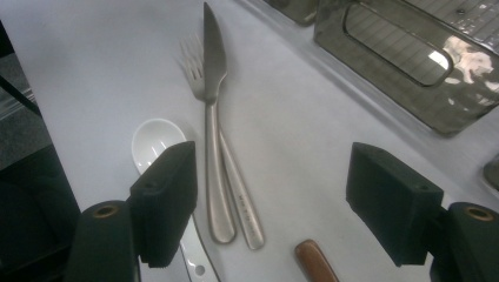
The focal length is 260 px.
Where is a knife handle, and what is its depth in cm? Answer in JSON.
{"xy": [223, 228], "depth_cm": 17.9}
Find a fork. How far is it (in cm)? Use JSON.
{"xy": [191, 46], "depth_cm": 26.4}
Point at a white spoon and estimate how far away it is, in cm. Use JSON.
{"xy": [158, 134], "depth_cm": 20.0}
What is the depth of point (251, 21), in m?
0.272
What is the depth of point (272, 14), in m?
0.274
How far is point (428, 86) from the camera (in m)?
0.177
